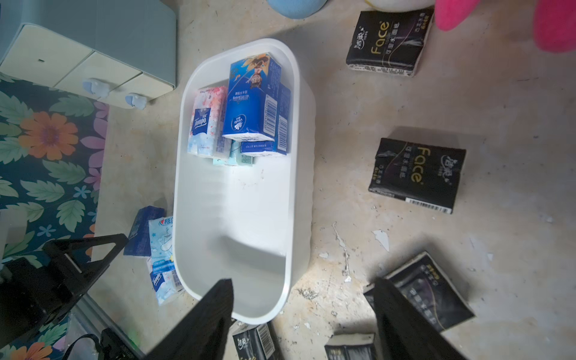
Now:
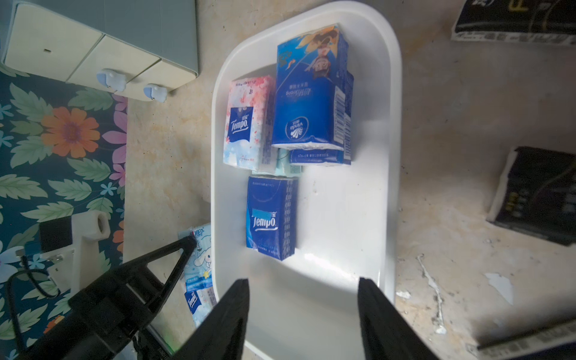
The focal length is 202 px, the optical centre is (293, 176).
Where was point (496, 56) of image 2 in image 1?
[375, 80]
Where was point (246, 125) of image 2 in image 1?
[205, 122]
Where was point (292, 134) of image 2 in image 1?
[235, 127]
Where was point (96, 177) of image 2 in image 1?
[70, 180]
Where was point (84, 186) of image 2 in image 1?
[57, 188]
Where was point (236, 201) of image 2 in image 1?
[198, 187]
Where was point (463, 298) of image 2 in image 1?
[361, 251]
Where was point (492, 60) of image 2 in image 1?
[373, 82]
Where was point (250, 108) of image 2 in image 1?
[208, 109]
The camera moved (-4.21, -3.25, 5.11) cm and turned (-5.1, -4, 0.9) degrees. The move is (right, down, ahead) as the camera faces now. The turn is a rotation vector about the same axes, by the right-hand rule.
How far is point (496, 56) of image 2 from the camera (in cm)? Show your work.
Same point in image 1: (375, 80)
Lens distortion: small, but non-square pixels can throw off triangulation
Depth by eye ≈ 13.3 cm
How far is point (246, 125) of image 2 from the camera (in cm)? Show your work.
Same point in image 1: (205, 122)
Lens distortion: small
Without the rotation = (205, 122) rotated by (5.1, 4, -0.9) degrees = (218, 105)
Parallax in x = 218 - 246 = -28 px
Pixels from centre = 218 - 293 = -75 px
Depth = (focal length × move right - pixels from centre × move ahead) / parallax = (202 × (-4.21) - (-75) × 5.11) / (-28) = (-850.42 - (-383.25)) / (-28) = -467.17 / (-28) = 16.7 cm
